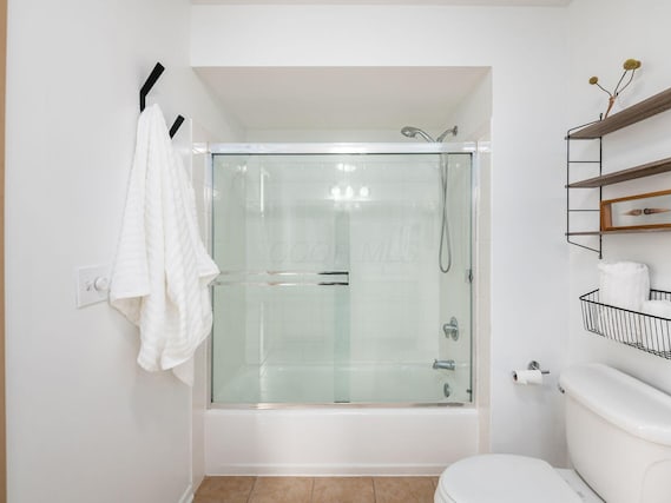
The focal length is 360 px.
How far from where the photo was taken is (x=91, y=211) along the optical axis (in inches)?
39.9

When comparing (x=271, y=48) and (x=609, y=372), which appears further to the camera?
(x=271, y=48)

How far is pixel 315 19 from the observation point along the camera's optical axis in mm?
1666

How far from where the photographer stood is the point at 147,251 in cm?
117

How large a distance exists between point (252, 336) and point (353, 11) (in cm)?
170

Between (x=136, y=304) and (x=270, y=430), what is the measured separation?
101 centimetres

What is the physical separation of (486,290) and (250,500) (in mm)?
1458

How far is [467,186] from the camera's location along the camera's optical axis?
72.8 inches

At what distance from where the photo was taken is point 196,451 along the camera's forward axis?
5.65 feet

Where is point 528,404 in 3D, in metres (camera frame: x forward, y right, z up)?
(1.66, 0.90, -0.71)

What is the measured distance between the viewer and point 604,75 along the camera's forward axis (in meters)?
1.43

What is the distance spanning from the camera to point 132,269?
3.60ft

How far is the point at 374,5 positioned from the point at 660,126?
125 cm

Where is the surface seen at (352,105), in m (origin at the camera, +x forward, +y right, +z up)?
(2.15, 0.10, 0.87)

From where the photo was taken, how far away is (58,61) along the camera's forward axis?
89cm

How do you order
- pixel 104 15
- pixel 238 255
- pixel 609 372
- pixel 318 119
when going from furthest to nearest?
pixel 318 119 > pixel 238 255 > pixel 609 372 > pixel 104 15

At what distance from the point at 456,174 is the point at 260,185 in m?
1.06

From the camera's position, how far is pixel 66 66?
3.00 ft

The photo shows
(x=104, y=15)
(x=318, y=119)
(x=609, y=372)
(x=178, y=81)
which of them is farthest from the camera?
(x=318, y=119)

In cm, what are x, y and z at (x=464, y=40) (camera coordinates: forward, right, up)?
(165, 59, 97)

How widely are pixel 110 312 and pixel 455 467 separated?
1.20m

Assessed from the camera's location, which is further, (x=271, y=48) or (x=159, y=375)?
(x=271, y=48)

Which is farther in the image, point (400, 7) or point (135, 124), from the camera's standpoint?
point (400, 7)
